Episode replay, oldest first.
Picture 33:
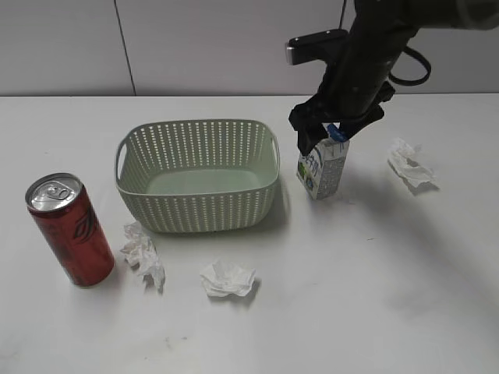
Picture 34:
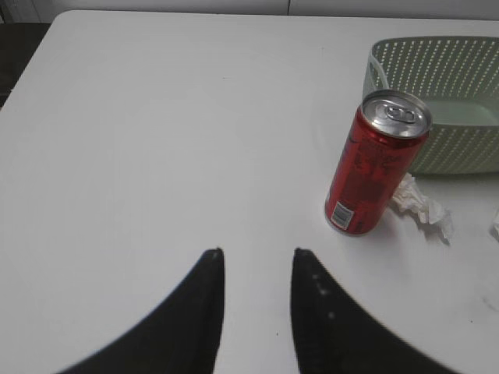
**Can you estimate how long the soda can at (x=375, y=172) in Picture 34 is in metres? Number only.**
0.139

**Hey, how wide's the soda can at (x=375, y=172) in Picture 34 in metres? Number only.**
0.052

